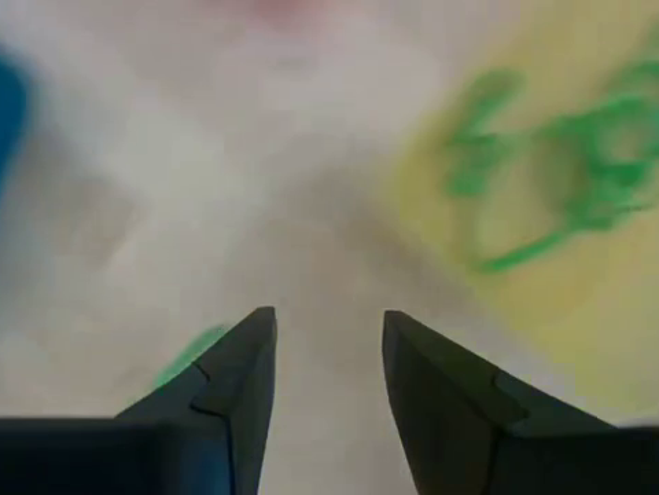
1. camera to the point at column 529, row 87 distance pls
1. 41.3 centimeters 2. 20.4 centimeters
2
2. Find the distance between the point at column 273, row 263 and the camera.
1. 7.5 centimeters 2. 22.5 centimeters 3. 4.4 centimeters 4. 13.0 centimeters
2
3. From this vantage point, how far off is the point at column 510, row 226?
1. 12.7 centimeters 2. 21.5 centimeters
2
